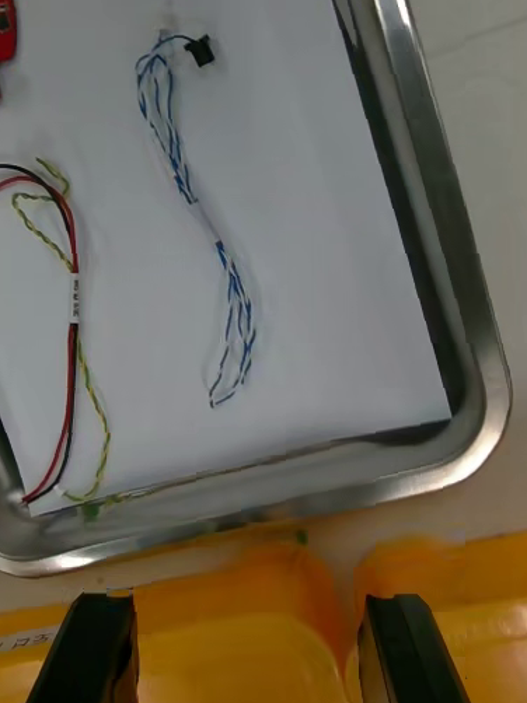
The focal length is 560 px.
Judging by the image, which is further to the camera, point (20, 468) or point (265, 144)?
point (20, 468)

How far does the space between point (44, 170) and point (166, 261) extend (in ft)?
0.231

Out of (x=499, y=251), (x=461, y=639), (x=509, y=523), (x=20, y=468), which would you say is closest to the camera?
(x=461, y=639)

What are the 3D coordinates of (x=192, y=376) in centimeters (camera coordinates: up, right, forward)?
(-1.1, -3.3, 25.8)

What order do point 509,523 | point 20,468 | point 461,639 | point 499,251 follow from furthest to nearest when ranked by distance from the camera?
point 20,468 → point 509,523 → point 499,251 → point 461,639

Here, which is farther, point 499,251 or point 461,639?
point 499,251

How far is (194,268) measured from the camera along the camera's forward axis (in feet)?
0.814

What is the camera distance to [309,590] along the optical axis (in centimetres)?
24.3

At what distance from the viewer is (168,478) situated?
26.9cm

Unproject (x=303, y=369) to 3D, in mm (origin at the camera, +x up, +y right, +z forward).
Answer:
(-8, 18, 249)

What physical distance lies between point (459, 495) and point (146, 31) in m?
0.247

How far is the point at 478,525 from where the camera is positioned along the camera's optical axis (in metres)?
0.257

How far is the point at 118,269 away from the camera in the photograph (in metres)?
0.253

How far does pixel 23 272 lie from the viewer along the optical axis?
0.260m

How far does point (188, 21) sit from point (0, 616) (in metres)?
0.313

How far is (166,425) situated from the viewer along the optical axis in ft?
0.867

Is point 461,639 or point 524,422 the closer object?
point 461,639

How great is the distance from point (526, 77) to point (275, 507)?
201mm

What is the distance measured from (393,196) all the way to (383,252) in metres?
0.023

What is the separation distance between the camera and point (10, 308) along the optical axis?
0.265 m

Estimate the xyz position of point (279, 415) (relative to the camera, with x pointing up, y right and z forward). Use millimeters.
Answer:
(-29, 7, 255)

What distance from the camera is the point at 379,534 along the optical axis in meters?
0.265

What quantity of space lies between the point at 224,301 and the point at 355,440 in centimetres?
8.5
